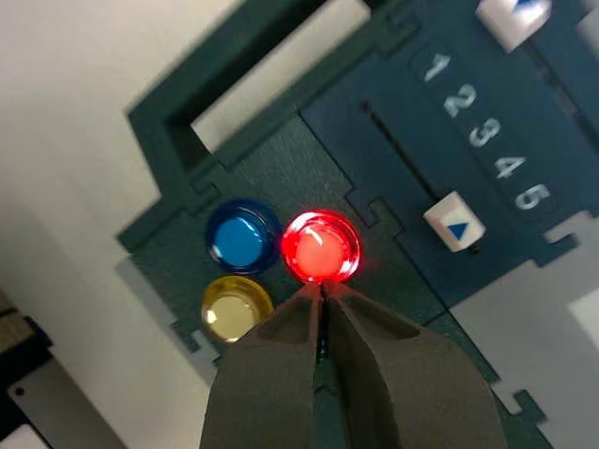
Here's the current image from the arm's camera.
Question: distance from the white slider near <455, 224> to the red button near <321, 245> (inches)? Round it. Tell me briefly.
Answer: 2 in

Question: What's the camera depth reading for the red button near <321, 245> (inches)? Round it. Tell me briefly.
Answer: About 6 in.

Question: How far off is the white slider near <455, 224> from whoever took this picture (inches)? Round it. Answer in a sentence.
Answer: The white slider near <455, 224> sits about 6 in away.

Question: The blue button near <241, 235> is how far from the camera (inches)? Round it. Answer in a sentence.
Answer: The blue button near <241, 235> sits about 6 in away.

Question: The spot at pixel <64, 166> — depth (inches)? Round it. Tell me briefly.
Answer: Close to 11 in.

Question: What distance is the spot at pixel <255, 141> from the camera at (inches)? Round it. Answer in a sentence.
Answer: The camera is 6 in from the spot at pixel <255, 141>.

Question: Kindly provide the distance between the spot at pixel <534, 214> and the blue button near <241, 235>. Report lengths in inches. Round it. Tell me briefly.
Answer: Roughly 4 in.

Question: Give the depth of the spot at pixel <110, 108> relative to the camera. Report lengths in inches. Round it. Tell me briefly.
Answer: Looks like 10 in.

